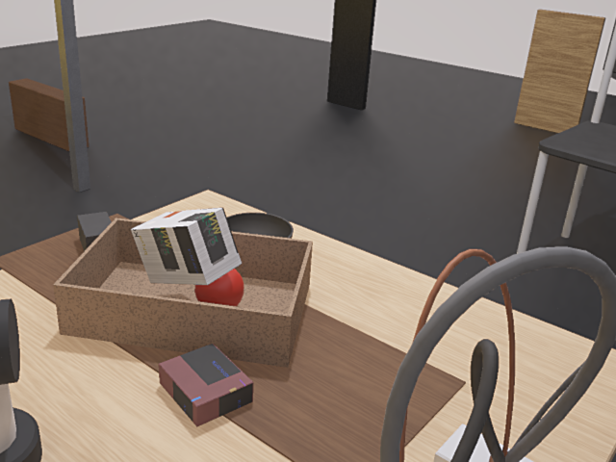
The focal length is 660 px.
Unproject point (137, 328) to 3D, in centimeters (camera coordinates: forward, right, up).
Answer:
(82.3, -21.4, -12.2)

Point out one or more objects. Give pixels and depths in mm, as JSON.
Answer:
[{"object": "box", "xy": [205, 384], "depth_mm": 733}]

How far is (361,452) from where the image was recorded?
69.9 cm

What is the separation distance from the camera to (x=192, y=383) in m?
0.733

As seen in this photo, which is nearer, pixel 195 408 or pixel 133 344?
pixel 195 408

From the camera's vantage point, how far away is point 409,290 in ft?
3.305

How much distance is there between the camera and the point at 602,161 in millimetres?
2069

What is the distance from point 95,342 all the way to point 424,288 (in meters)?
0.485

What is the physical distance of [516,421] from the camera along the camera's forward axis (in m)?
0.764

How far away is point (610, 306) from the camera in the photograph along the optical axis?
1.603 ft

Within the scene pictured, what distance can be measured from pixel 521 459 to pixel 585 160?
1.650 metres

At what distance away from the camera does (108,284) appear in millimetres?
956

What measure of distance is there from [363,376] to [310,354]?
7.4 centimetres

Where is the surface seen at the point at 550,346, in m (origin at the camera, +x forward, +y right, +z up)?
(0.899, 0.320, -0.154)

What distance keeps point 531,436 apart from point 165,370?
391 mm

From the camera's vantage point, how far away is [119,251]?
1008 millimetres
